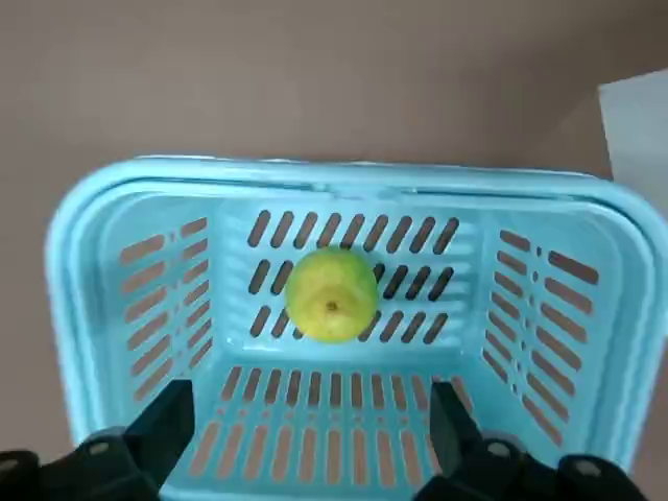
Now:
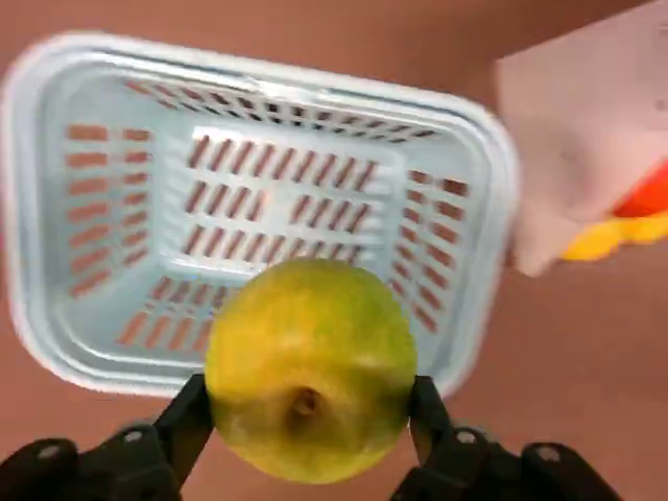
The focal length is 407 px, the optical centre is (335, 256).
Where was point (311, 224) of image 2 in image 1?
[387, 295]
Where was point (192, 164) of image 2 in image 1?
[253, 242]
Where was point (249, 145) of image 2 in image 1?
[313, 216]
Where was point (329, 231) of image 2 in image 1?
[408, 300]
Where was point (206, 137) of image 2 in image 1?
[264, 212]
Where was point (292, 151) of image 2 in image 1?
[361, 218]
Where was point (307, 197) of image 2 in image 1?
[381, 266]
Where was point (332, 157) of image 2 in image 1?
[407, 219]
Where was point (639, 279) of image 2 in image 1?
out of view
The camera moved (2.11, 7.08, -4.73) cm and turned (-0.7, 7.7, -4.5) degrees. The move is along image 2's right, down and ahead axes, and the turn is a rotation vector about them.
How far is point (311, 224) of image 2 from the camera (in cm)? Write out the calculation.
Match in image 1: (387, 295)
Lens distortion: small
With the camera's turn undone = (387, 295) rotated by (0.7, -7.7, 4.5) degrees = (329, 291)
Disparity in y = 291 − 224 = 67 px
Pixels from centre = 291 − 256 = 35 px
Depth = (focal length × move down − pixels from centre × move ahead) ÷ disparity = (407 × 7.08 − 35 × (-4.73)) ÷ 67 = (2881.56 − (-165.55)) ÷ 67 = 3047.11 ÷ 67 = 45.5 cm
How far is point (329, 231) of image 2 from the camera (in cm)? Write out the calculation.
Match in image 1: (408, 300)
Lens distortion: small
With the camera's turn undone = (408, 300) rotated by (0.7, -7.7, 4.5) degrees = (349, 298)
Disparity in y = 298 − 231 = 67 px
Pixels from centre = 298 − 256 = 42 px
Depth = (focal length × move down − pixels from centre × move ahead) ÷ disparity = (407 × 7.08 − 42 × (-4.73)) ÷ 67 = (2881.56 − (-198.66)) ÷ 67 = 3080.22 ÷ 67 = 46.0 cm
